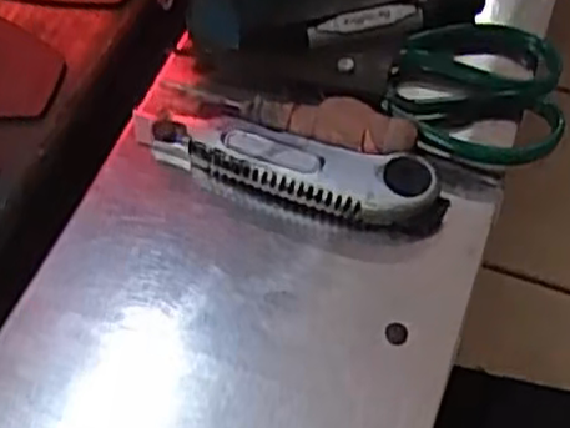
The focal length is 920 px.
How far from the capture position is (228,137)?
478 millimetres

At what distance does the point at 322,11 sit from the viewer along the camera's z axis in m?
0.531

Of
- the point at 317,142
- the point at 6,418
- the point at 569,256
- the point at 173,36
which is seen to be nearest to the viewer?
the point at 6,418

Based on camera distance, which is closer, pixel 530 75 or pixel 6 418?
pixel 6 418

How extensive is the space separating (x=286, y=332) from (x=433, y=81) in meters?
0.176

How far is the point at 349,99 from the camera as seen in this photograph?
0.486 meters

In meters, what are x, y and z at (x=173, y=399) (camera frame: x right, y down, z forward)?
(-0.049, 0.081, 0.409)

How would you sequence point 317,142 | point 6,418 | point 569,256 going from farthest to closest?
1. point 569,256
2. point 317,142
3. point 6,418

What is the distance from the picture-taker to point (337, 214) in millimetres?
464

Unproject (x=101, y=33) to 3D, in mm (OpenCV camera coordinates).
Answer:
(-114, -113, 570)

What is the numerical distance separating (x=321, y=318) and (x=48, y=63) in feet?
0.817

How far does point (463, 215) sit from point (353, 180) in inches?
2.40

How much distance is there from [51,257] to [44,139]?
0.098 meters

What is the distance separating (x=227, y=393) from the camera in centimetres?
41.4

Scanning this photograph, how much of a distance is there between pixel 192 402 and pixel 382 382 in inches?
3.38

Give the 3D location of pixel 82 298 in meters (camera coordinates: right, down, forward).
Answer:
(-0.096, 0.040, 0.442)

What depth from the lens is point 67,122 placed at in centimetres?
53.4

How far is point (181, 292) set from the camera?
1.451 ft

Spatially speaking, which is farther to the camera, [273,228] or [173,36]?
[173,36]

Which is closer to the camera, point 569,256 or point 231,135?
point 231,135

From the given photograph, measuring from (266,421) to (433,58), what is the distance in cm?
23.0

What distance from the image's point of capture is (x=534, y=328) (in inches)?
54.96

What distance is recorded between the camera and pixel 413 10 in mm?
534
